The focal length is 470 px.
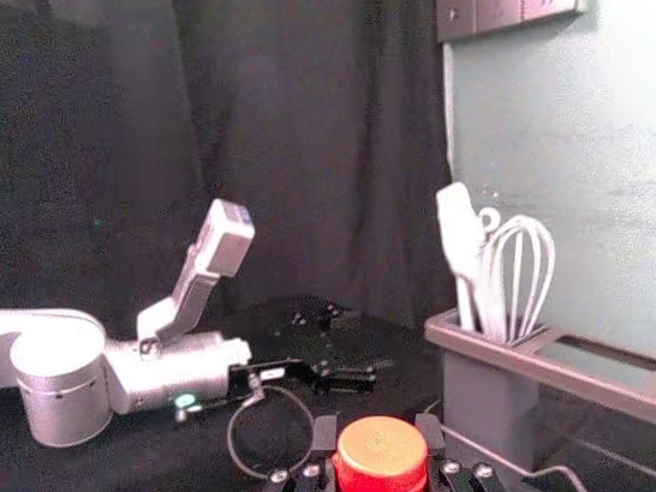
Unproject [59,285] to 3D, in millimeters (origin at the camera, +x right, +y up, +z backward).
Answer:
(-419, -61, -746)

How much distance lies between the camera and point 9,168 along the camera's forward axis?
2.266 ft

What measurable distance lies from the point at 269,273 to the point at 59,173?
379 millimetres

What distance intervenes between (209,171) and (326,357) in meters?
0.505

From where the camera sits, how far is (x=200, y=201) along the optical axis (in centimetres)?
81.4

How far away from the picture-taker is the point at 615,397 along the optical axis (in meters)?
0.246

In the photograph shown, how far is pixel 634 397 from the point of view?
0.238 metres

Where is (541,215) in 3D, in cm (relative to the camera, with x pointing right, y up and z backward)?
(38.4, 5.5, -83.8)

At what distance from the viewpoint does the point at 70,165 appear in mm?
722

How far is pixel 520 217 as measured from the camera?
313 millimetres

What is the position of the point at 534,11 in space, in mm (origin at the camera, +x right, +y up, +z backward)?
(328, 374, -747)

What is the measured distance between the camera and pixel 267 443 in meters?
0.484

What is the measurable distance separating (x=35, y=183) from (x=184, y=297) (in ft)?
1.642

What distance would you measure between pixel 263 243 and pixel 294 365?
49.1 cm

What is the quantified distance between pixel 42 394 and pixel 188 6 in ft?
2.111

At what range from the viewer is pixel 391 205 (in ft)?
3.115

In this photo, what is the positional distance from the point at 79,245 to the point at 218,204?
507mm

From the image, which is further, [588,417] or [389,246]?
[389,246]

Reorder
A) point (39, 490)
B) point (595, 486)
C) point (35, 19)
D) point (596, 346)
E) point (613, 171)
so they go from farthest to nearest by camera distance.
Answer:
point (613, 171), point (35, 19), point (39, 490), point (595, 486), point (596, 346)

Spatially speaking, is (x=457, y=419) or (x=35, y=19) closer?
(x=457, y=419)

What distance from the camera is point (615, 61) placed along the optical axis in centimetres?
70.1

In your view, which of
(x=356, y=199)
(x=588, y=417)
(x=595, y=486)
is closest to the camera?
(x=595, y=486)

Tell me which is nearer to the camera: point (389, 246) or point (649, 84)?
point (649, 84)
